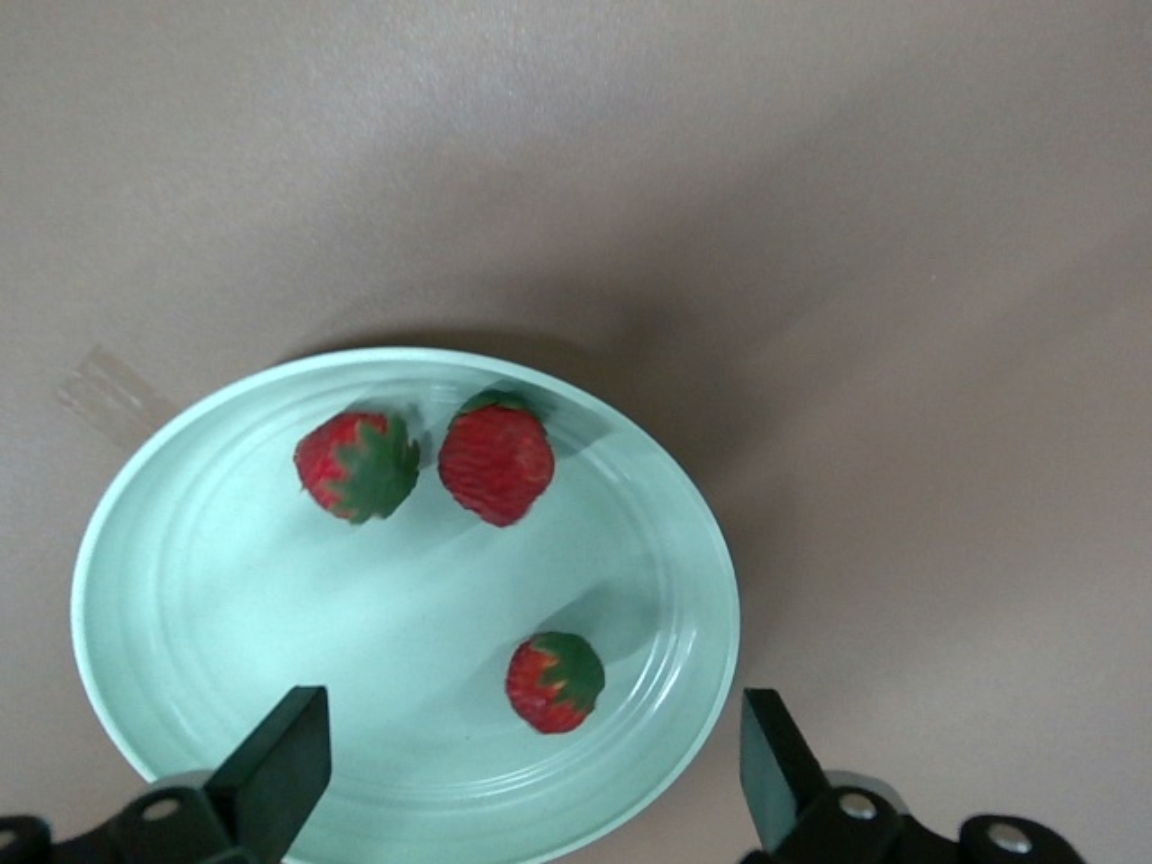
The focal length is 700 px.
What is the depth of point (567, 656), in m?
0.225
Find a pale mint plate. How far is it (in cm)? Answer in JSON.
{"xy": [234, 594], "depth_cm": 22.3}
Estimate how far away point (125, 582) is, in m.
0.204
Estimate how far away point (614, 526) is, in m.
0.224
